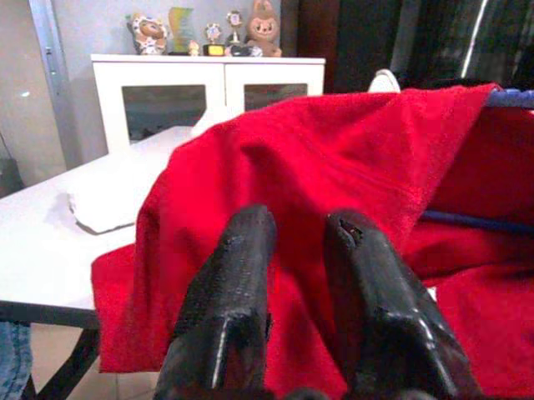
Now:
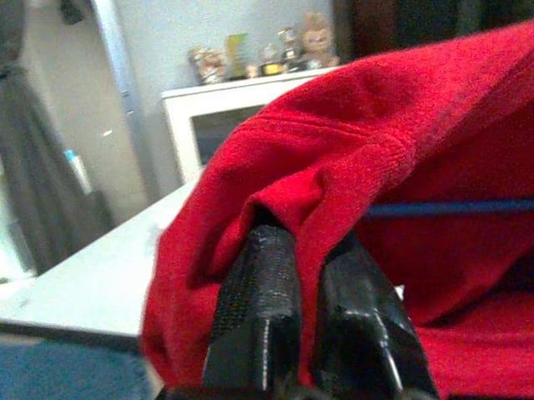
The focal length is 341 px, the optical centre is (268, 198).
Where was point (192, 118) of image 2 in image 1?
[124, 88]
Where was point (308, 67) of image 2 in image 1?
[251, 54]
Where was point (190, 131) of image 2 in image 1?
[121, 101]
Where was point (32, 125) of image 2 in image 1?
out of view
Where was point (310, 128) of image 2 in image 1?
moved
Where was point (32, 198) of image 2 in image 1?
out of view
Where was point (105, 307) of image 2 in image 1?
out of view
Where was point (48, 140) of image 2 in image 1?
out of view
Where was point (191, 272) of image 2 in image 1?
moved
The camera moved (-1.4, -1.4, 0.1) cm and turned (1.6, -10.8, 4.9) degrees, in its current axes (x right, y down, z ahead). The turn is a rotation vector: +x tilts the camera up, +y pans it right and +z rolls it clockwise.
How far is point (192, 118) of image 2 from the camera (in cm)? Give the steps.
In image 1: (124, 88)
Lens distortion: small
Corrected for the turn = (124, 88) rotated by (-1.6, 10.8, -4.9) degrees = (188, 114)
Disparity in x = 188 - 192 = -4 px, too small to triangulate
Depth by eye ≈ 100.6 cm
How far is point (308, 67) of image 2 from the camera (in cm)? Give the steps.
In image 1: (251, 54)
Lens distortion: small
Corrected for the turn = (251, 54) rotated by (-1.6, 10.8, -4.9) degrees = (304, 64)
Disparity in x = 304 - 308 = -4 px, too small to triangulate
Depth by eye ≈ 104.0 cm
